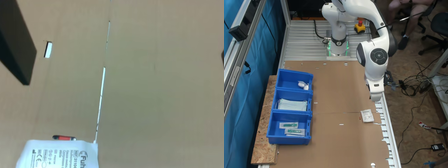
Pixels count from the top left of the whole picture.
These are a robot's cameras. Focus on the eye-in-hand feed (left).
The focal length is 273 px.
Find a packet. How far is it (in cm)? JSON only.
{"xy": [56, 166], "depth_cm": 28.8}
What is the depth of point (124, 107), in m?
0.359
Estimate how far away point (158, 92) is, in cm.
37.6
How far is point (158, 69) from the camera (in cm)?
39.3
